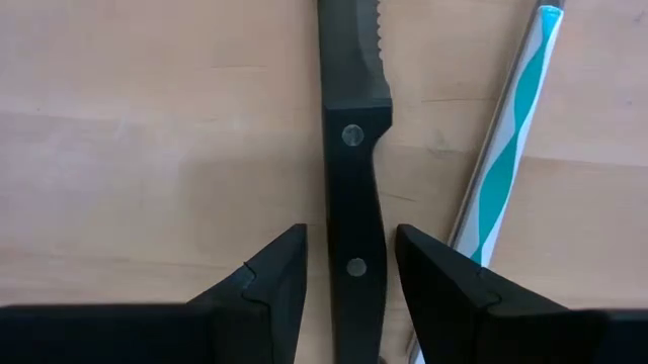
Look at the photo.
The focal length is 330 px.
The picture puts the surface at (232, 124) at a depth of 0.103 metres.
The estimated distance from the surface at (540, 74) to the surface at (232, 124) is 0.092 metres.
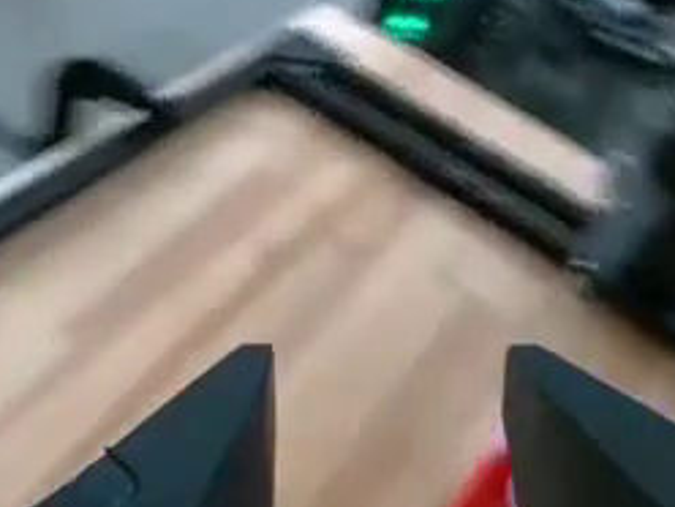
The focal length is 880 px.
The picture puts the surface at (270, 325) at a depth of 0.578 metres.
The estimated distance from the surface at (270, 325) to the surface at (447, 91) is 0.378 metres.
